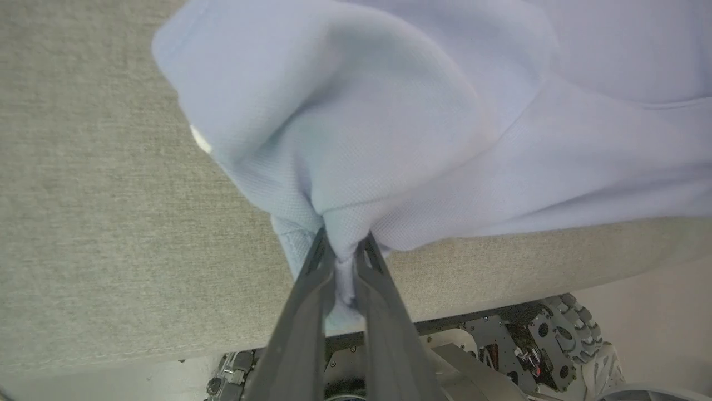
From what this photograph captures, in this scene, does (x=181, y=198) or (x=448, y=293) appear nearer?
(x=181, y=198)

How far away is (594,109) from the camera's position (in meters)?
0.151

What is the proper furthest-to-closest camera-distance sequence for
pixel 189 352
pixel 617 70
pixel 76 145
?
pixel 617 70 > pixel 189 352 > pixel 76 145

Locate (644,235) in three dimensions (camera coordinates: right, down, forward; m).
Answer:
(0.264, 0.039, 0.236)

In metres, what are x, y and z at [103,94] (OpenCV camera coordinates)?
(-0.097, -0.038, 0.102)

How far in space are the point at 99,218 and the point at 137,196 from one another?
1.8 centimetres

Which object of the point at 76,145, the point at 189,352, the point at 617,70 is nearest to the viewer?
the point at 76,145

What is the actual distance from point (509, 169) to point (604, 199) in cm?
8.6

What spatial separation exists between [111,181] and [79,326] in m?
0.073

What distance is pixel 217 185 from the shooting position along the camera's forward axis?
119mm

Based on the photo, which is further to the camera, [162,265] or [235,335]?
[235,335]

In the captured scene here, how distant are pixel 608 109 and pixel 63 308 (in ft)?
0.986

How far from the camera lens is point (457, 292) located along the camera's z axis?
18.0 cm

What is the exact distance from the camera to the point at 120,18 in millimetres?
100

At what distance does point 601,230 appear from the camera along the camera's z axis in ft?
0.705

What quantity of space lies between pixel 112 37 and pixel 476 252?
21.3cm

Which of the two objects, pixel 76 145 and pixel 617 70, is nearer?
pixel 76 145

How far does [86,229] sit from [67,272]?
0.022m

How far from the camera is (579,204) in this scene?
6.43 inches

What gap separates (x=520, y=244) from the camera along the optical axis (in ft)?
0.619

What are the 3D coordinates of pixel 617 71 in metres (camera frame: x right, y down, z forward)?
(0.165, -0.076, 0.163)

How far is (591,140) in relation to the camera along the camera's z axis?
14.6 cm

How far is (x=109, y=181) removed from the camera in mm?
108
